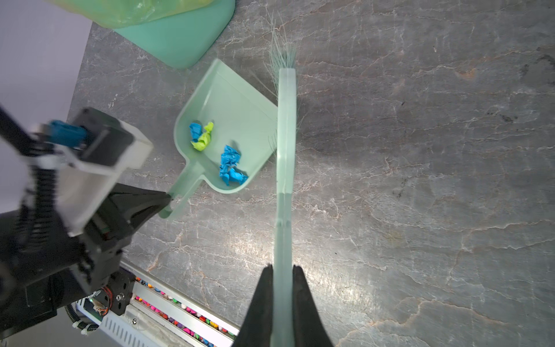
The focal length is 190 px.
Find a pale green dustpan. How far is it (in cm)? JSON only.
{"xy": [226, 101], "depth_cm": 30.3}
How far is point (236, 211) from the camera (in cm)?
31.9
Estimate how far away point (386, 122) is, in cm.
26.4
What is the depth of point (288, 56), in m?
0.315
